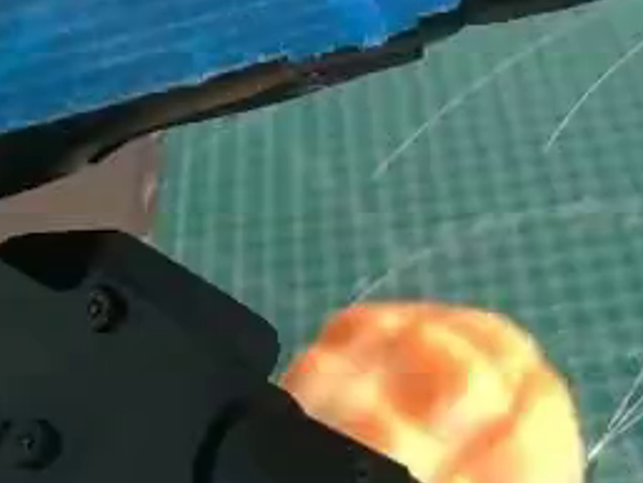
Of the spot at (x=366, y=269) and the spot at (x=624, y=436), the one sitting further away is the spot at (x=366, y=269).
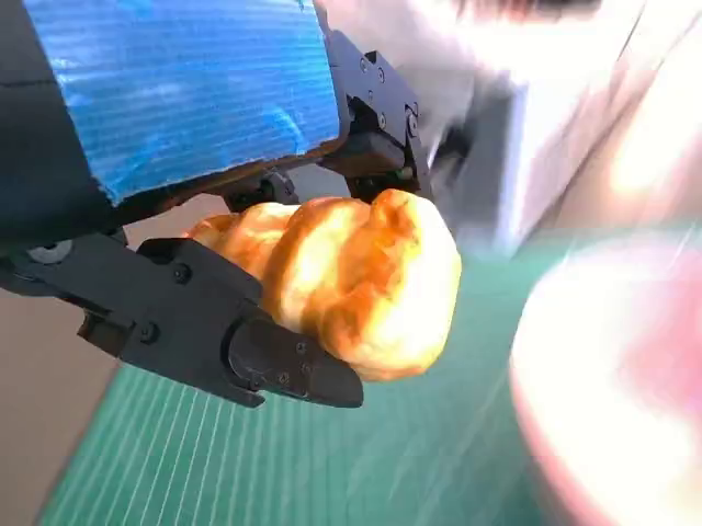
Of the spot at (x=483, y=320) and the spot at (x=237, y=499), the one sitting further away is the spot at (x=483, y=320).
